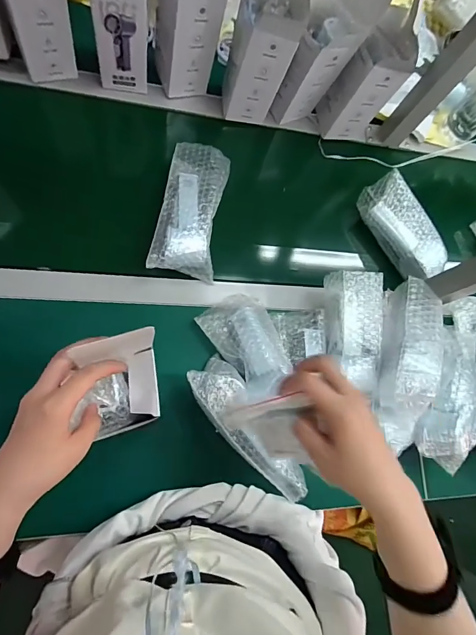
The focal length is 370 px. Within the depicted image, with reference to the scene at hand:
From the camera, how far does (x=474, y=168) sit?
2.875ft

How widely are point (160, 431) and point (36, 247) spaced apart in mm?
579

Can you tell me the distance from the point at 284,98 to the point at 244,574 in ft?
2.198

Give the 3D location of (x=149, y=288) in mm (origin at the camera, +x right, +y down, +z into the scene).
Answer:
(-133, -44, 560)

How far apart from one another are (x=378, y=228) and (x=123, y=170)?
22.60 inches

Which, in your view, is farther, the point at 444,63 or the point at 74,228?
the point at 74,228

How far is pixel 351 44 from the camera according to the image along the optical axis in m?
0.535

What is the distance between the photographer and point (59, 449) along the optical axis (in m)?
0.286

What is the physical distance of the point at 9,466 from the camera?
0.277 meters

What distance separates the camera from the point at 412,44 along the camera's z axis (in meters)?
0.518

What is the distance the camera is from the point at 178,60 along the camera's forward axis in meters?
0.573

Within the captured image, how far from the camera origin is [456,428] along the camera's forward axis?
507 millimetres

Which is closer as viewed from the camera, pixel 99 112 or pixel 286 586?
pixel 286 586

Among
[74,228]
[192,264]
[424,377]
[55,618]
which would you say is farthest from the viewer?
[74,228]

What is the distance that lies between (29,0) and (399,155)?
2.142ft

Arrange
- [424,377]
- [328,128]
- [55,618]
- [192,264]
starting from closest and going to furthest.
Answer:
[55,618] → [424,377] → [192,264] → [328,128]

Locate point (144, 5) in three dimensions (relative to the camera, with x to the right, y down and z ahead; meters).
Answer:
(-0.124, -0.415, 0.492)

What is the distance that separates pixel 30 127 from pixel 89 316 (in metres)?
0.374

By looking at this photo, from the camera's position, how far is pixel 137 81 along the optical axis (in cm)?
59.9

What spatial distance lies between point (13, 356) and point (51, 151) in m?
0.438

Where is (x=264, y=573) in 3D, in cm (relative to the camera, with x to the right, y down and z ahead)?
(2.7, 25.4, 36.7)

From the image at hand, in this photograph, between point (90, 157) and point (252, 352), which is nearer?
point (252, 352)

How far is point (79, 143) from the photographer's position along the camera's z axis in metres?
0.747
